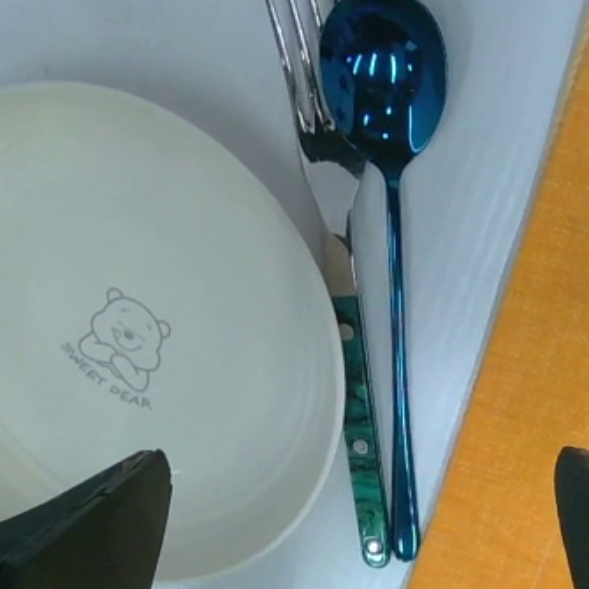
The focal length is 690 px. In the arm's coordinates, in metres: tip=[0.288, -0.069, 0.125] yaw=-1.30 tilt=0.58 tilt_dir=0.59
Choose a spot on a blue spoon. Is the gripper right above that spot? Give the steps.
Blue spoon: pixel (384, 62)
Going straight down, the gripper lands at: (424, 337)
Error right in the image: about -0.009 m
Error up in the image: about 0.090 m
Image right, in the arm's axes = (cos(yaw), sin(yaw)) = (cos(-1.30), sin(-1.30)) = (0.267, -0.964)
Image up, in the arm's axes = (-sin(yaw), cos(yaw)) = (0.964, 0.267)
Move = error right * image right + error up * image up = -0.009 * (0.267, -0.964) + 0.090 * (0.964, 0.267) = (0.084, 0.033) m
New position = tip + move = (0.288, -0.069) + (0.084, 0.033) = (0.372, -0.036) m
Length of the move = sqrt(0.084^2 + 0.033^2) = 0.090 m
Lined up (within 0.02 m)? 0.090 >= 0.02, so no
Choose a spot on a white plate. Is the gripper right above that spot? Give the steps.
White plate: pixel (97, 294)
Going straight down, the gripper lands at: (424, 337)
Error right in the image: about -0.133 m
Error up in the image: about 0.012 m
Image right, in the arm's axes = (cos(yaw), sin(yaw)) = (cos(-1.30), sin(-1.30)) = (0.267, -0.964)
Image up, in the arm's axes = (-sin(yaw), cos(yaw)) = (0.964, 0.267)
Move = error right * image right + error up * image up = -0.133 * (0.267, -0.964) + 0.012 * (0.964, 0.267) = (-0.024, 0.131) m
New position = tip + move = (0.288, -0.069) + (-0.024, 0.131) = (0.264, 0.062) m
Length of the move = sqrt((-0.024)^2 + 0.131^2) = 0.133 m
Lined up (within 0.02 m)? 0.133 >= 0.02, so no
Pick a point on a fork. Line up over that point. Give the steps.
Fork: pixel (333, 166)
Going straight down, the gripper lands at: (424, 337)
Error right in the image: about -0.032 m
Error up in the image: about 0.060 m
Image right, in the arm's axes = (cos(yaw), sin(yaw)) = (cos(-1.30), sin(-1.30)) = (0.267, -0.964)
Image up, in the arm's axes = (-sin(yaw), cos(yaw)) = (0.964, 0.267)
Move = error right * image right + error up * image up = -0.032 * (0.267, -0.964) + 0.060 * (0.964, 0.267) = (0.049, 0.047) m
New position = tip + move = (0.288, -0.069) + (0.049, 0.047) = (0.337, -0.022) m
Length of the move = sqrt(0.049^2 + 0.047^2) = 0.068 m
Lined up before the move (within 0.02 m)? 0.068 >= 0.02, so no
